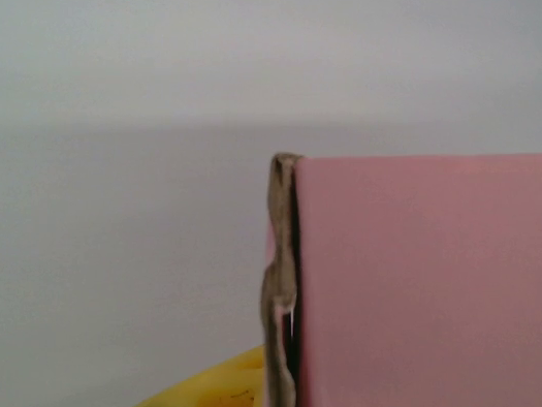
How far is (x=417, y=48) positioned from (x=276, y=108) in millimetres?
222

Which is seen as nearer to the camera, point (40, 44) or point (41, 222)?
point (41, 222)

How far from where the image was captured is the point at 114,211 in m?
0.238

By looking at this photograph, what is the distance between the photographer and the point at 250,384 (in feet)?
0.236

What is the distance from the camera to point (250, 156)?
0.958ft

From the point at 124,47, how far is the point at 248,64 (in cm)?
9.7

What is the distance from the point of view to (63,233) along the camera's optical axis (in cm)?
22.2

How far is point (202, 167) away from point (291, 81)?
127 millimetres

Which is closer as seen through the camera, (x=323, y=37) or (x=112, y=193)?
(x=112, y=193)

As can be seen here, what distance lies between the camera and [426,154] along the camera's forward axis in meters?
0.356

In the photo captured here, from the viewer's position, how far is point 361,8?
45.1 cm

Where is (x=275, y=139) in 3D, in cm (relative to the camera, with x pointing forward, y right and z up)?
(30.7, 0.3, 4.8)

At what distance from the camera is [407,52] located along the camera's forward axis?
1.425 ft

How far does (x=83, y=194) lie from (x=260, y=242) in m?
0.109

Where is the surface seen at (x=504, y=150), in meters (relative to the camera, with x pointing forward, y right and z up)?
(0.397, 0.233, 0.053)

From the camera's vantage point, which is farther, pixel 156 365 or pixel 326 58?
pixel 326 58

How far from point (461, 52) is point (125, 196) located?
1.395ft

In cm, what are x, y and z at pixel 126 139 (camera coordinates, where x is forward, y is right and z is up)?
(26.6, -9.4, 4.1)

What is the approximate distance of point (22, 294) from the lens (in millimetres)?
201

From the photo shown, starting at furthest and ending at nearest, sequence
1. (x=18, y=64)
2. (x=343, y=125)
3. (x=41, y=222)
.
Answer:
(x=343, y=125) → (x=18, y=64) → (x=41, y=222)

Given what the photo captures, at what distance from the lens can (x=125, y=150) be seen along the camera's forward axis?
0.860 feet

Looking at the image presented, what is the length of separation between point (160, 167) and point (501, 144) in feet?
1.104

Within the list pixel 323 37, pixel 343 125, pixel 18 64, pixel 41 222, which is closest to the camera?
pixel 41 222
